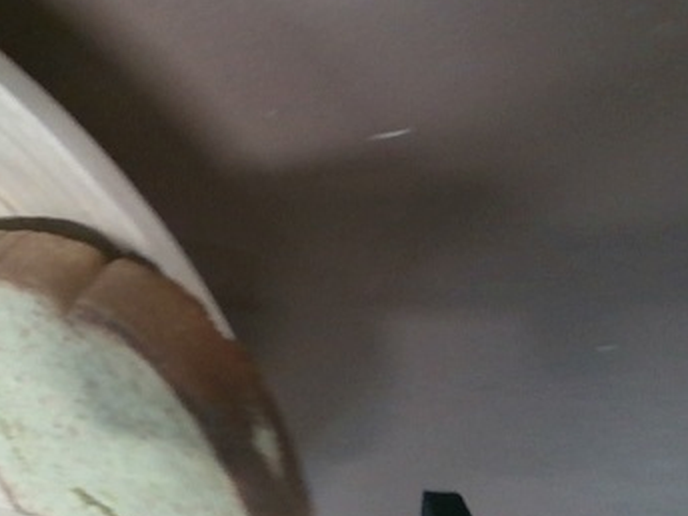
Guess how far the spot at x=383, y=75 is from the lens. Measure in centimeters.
Approximately 18 centimeters
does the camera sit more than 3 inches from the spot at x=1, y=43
Yes
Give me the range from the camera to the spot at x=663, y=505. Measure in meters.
Approximately 0.22 meters
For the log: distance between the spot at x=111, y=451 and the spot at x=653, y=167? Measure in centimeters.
Approximately 14 centimeters
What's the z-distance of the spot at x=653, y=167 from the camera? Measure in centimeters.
Approximately 17 centimeters
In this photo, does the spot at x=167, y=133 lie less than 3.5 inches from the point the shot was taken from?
No
